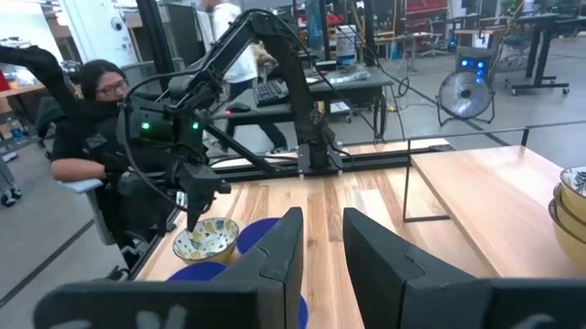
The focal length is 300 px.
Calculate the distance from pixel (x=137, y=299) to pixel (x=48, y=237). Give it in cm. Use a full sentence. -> From pixel (x=137, y=299) to pixel (x=48, y=237) it is 293.6cm.
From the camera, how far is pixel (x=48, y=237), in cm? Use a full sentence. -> Pixel (x=48, y=237) is at a depth of 224.7cm.
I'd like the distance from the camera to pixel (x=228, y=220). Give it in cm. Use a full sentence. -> The camera sees pixel (x=228, y=220) at a depth of 58.2cm.
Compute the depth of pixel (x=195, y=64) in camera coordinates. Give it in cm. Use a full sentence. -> Measured from the camera, pixel (x=195, y=64) is 49.8cm away.
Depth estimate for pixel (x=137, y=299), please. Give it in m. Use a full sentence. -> The distance from the camera to pixel (x=137, y=299) is 0.035m.
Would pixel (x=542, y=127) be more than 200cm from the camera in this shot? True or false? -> True
